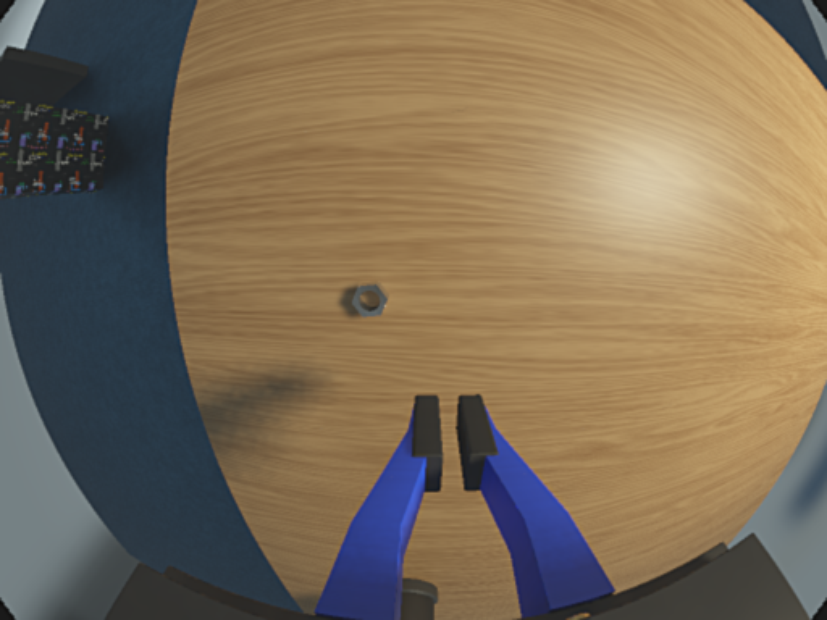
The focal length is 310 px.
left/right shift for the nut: 4.7 cm to the left
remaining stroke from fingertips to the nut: 8.0 cm
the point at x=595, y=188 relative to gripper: 10.2 cm to the right, 10.1 cm up, 8.5 cm forward
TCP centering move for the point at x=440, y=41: 0.1 cm to the right, 19.6 cm up
